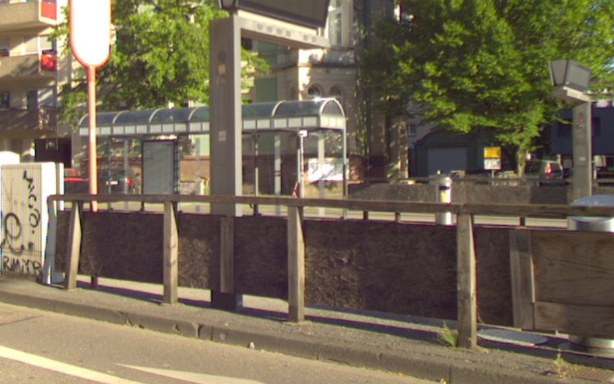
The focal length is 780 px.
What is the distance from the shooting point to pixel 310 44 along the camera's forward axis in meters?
8.23

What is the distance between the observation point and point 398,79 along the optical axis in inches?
1212

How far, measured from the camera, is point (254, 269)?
22.6 feet

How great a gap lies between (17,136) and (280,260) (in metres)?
37.2

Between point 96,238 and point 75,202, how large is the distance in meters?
0.48

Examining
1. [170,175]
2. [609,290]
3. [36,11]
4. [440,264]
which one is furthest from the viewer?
[36,11]

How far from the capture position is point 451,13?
101 feet

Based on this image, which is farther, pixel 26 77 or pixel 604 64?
pixel 26 77

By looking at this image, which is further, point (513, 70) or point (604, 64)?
point (604, 64)

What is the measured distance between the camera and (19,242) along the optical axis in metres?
8.54

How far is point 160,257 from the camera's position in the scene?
7.45 metres

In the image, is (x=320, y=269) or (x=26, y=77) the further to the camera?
(x=26, y=77)

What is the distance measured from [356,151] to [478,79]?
7319 millimetres

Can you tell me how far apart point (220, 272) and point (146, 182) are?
16331mm

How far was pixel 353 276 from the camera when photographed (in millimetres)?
6346

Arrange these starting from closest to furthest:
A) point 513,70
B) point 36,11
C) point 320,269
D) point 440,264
point 440,264 → point 320,269 → point 513,70 → point 36,11

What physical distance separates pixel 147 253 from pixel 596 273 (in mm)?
4020

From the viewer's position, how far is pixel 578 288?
5.49 m

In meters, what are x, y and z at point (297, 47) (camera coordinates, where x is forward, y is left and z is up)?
(8.36, 0.12, 1.51)

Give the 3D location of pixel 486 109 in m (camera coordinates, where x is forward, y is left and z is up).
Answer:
(34.07, -7.29, 3.40)

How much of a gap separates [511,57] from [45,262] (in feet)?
80.7

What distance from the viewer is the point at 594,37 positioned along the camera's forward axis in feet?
119

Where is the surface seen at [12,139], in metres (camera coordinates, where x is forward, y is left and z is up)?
(40.49, 16.06, 2.76)
